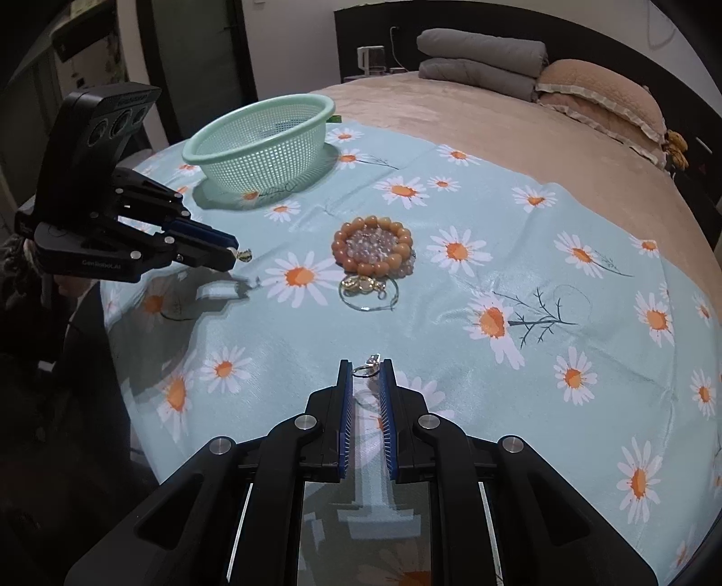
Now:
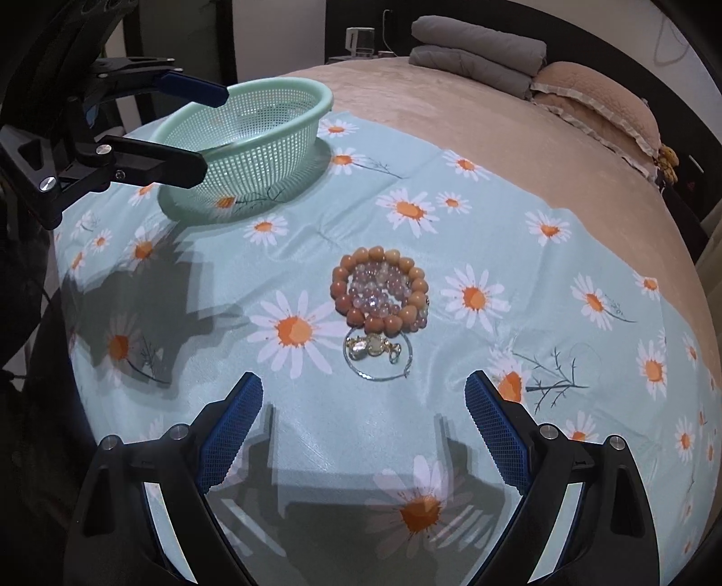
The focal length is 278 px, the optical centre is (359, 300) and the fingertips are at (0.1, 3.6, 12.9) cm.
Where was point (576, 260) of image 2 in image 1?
[561, 221]
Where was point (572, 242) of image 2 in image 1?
[557, 207]
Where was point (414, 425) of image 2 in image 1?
[396, 346]
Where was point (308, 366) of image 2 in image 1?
[308, 299]
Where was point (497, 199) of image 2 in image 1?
[486, 179]
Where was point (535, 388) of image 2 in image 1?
[519, 323]
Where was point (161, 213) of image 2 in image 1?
[196, 206]
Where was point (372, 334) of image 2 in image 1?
[364, 277]
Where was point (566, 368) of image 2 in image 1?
[551, 307]
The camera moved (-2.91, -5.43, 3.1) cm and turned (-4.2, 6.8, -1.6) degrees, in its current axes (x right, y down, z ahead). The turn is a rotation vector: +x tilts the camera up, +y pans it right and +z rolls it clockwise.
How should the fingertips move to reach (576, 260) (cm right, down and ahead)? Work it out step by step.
Same point in image 1: (561, 221)
Lens distortion: too large to triangulate
Depth by eye: about 21.5 cm
Right of the camera: about 22.0 cm
Down from the camera: about -4.0 cm
Offset = (right, down, depth) - fingertips = (22.0, -4.0, 21.5) - (0.1, 3.6, 12.9) = (21.9, -7.6, 8.6) cm
If I closed now, would that point be between the fingertips? no
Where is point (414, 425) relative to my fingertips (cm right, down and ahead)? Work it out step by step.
Same point in image 1: (396, 346)
Lens distortion: too large to triangulate
Depth by eye: about 14.2 cm
Right of the camera: about 3.1 cm
Down from the camera: about 7.0 cm
Offset = (right, down, depth) - fingertips = (3.1, 7.0, 14.2) - (0.1, 3.6, 12.9) = (3.0, 3.4, 1.3) cm
If I closed now, would that point be between the fingertips? no
